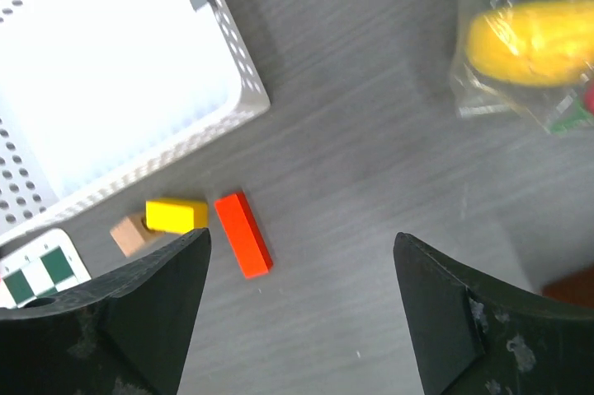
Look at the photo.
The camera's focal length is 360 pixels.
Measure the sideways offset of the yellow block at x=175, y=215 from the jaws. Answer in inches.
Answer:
4.5 inches left
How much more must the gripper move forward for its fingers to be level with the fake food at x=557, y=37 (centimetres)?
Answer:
~11.2 centimetres
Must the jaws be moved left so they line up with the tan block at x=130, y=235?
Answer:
yep
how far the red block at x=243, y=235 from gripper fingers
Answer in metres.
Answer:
~0.180 metres
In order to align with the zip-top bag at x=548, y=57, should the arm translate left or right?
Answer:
right
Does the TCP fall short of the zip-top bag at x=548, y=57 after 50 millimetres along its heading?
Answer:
yep
